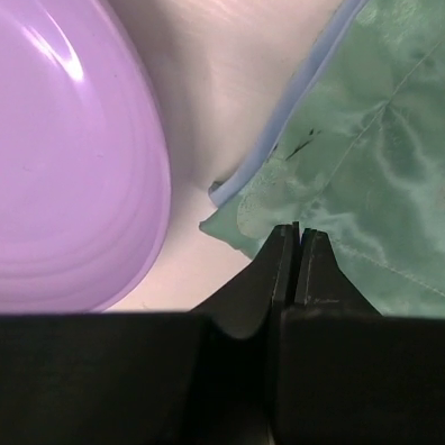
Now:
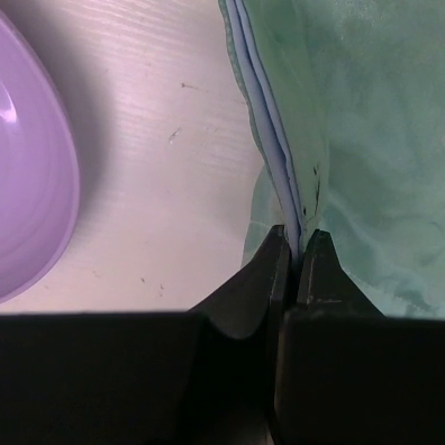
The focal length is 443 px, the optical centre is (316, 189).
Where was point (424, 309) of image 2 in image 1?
out of view
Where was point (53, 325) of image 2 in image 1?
on the gripper
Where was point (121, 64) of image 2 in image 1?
[241, 107]
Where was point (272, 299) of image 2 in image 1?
on the gripper
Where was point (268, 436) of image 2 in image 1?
on the gripper
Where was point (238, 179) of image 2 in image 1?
hidden
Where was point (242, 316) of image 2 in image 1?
on the gripper
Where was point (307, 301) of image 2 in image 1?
on the gripper
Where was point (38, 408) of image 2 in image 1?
on the gripper
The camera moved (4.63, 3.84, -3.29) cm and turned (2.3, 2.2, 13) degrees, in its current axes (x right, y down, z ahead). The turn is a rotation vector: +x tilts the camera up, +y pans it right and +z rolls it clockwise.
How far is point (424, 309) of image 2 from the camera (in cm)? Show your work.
In image 1: out of view, so can't triangulate
Estimated depth ≈ 30.3 cm
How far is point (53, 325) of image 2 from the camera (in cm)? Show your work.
In image 1: it moves with the camera, so can't triangulate
Estimated depth ≈ 3.4 cm
